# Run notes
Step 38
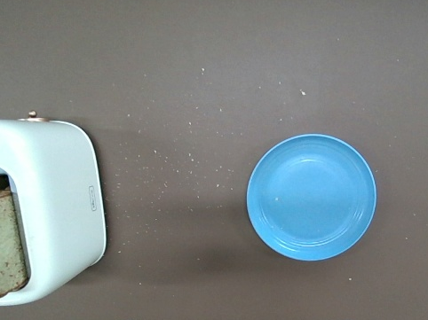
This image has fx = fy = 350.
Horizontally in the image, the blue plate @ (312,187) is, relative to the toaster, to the right.
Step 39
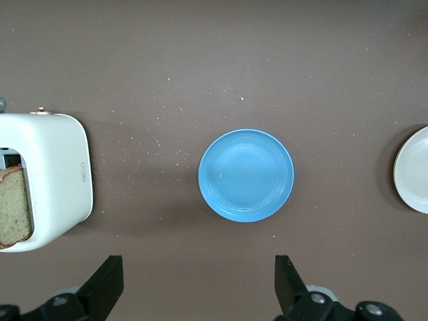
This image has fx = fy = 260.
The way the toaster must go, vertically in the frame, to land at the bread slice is down.
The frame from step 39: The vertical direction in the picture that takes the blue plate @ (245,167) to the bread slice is down.
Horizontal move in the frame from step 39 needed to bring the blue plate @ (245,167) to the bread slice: left.
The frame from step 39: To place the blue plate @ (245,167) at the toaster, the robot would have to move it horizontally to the left in the image.
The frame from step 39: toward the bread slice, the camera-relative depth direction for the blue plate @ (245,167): closer
